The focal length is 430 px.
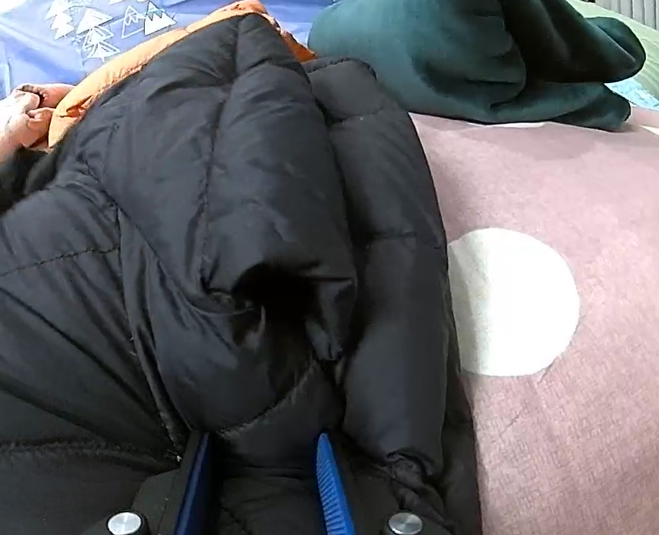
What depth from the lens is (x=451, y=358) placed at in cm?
13.1

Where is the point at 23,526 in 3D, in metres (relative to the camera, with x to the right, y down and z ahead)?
(-0.071, 0.059, 0.067)

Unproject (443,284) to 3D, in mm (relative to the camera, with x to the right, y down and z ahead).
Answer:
(36, 4, 132)

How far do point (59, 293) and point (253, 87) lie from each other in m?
0.09

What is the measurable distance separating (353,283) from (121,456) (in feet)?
0.25

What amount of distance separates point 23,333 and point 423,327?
114 mm

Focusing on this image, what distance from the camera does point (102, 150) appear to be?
14.0 cm

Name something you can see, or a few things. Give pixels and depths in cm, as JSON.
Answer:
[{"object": "black jacket", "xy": [110, 249], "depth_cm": 12.3}, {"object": "dark teal fleece", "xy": [470, 41], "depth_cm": 24.3}, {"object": "pink bedcover", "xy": [623, 318], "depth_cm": 13.7}]

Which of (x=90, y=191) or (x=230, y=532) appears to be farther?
(x=90, y=191)

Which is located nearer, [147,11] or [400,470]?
[400,470]

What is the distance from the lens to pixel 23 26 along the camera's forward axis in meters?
0.83

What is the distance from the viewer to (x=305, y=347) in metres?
0.11

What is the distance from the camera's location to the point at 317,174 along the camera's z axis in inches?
4.61

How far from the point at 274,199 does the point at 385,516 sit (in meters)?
0.08

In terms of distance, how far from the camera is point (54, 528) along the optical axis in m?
0.07

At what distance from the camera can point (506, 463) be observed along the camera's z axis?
0.11 metres

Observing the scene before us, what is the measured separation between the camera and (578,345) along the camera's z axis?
132 mm

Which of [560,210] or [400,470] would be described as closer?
[400,470]
